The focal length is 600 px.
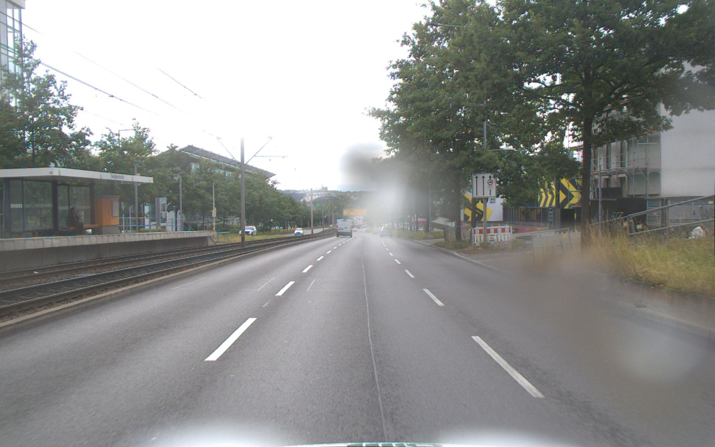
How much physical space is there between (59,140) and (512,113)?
3709 centimetres

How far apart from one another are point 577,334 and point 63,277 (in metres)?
16.3

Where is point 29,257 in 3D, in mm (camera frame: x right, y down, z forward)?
(-12665, 1363, 22838)

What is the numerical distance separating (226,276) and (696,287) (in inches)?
449

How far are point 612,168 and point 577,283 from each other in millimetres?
28711

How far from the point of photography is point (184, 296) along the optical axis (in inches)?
474

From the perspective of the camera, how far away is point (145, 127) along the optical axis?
6692cm

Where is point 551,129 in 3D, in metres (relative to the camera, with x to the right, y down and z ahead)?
(6.01, -2.77, 19.22)

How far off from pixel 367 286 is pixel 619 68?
25.3ft

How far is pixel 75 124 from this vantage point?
48467mm

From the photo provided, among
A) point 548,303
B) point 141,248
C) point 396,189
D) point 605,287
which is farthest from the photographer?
point 396,189

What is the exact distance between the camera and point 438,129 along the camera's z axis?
3480 centimetres

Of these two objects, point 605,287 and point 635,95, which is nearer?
point 605,287

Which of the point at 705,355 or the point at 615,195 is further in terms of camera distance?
the point at 615,195

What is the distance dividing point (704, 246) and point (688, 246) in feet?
4.34

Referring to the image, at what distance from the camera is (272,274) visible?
56.7 feet

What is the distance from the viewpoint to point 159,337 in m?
7.85

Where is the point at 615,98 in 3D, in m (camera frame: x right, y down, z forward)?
(7.16, -3.28, 17.11)

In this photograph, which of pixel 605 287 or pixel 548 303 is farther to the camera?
pixel 605 287

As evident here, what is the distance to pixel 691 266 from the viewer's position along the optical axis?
36.9 ft

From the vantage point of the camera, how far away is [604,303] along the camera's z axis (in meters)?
11.6

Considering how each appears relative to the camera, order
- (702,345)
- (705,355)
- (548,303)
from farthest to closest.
(548,303) → (702,345) → (705,355)

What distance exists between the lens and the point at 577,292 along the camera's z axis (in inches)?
532
